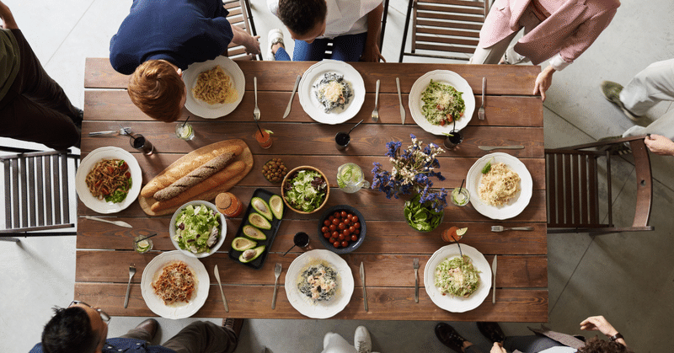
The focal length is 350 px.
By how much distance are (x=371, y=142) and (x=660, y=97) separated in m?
2.42

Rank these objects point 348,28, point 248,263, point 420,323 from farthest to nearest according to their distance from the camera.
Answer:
point 420,323, point 348,28, point 248,263

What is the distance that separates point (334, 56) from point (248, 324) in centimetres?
231

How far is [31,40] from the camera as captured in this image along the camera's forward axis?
132 inches

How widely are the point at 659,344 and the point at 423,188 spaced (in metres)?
2.81

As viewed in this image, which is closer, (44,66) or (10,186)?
(10,186)

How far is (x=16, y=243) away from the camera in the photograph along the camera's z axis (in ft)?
10.2

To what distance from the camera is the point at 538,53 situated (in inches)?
90.8

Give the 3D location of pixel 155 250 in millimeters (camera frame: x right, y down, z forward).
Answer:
(-1038, 424, 2018)

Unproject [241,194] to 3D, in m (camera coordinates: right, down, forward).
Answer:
(-0.56, 0.10, 2.05)

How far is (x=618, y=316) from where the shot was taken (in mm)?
2963

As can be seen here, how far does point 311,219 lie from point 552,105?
8.66 feet

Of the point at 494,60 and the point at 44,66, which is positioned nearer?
the point at 494,60

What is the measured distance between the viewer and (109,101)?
7.00 feet

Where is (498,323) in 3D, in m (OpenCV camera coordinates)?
(1.35, 1.24, 2.96)

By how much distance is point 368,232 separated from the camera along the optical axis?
202cm

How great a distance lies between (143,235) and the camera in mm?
2014

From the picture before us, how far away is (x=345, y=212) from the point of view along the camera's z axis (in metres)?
1.93

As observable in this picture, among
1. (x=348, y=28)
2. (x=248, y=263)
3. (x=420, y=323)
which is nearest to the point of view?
(x=248, y=263)

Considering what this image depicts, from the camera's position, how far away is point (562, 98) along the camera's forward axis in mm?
3273

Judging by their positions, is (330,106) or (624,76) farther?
(624,76)

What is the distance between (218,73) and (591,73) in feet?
10.9

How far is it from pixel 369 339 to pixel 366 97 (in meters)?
1.95
